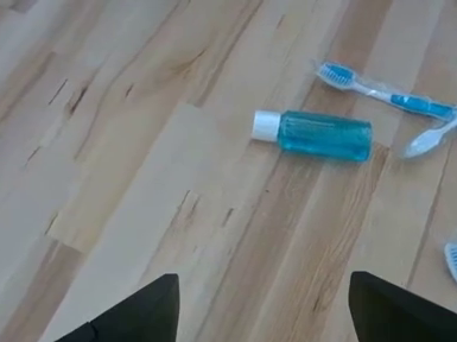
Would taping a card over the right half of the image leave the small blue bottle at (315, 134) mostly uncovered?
no

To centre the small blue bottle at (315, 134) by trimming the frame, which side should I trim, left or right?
left

